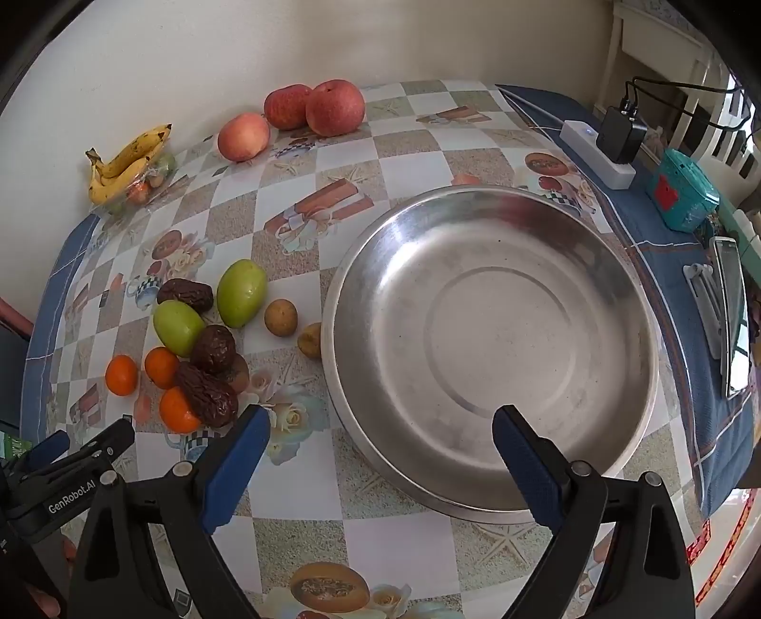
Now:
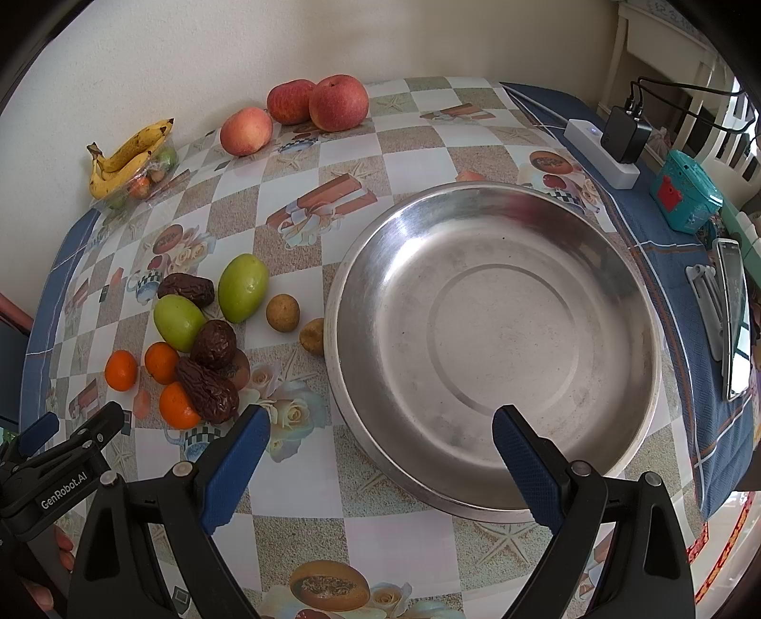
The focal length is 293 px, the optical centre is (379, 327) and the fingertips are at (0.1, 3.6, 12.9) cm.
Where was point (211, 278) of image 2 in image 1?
[210, 283]
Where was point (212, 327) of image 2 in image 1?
[211, 332]
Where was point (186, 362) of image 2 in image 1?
[185, 366]
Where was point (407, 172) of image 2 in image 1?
[403, 176]
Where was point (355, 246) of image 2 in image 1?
[351, 251]
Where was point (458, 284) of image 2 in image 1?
[454, 287]
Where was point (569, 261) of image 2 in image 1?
[564, 262]
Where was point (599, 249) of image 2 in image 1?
[594, 250]
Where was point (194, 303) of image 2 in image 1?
[193, 308]
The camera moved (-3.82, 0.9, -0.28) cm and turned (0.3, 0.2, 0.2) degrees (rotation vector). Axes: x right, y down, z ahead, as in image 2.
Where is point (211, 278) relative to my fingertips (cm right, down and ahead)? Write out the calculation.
Match in image 1: (210, 283)
Lens distortion: too large to triangulate
Depth ≈ 23.4 cm
Right of the camera ≈ -15.3 cm
Down from the camera ≈ -4.5 cm
From the fingertips = (right, down, depth) − fingertips = (-15.3, -4.5, 23.4) − (0.1, 3.6, 12.9) = (-15.4, -8.1, 10.5) cm
If I closed now, would that point be between the fingertips? no
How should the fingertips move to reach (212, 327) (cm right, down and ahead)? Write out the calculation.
Match in image 1: (211, 332)
Lens distortion: too large to triangulate
Depth ≈ 18.3 cm
Right of the camera ≈ -11.8 cm
Down from the camera ≈ 0.0 cm
From the fingertips = (right, down, depth) − fingertips = (-11.8, 0.0, 18.3) − (0.1, 3.6, 12.9) = (-11.9, -3.6, 5.4) cm
If I closed now, would that point be between the fingertips? no
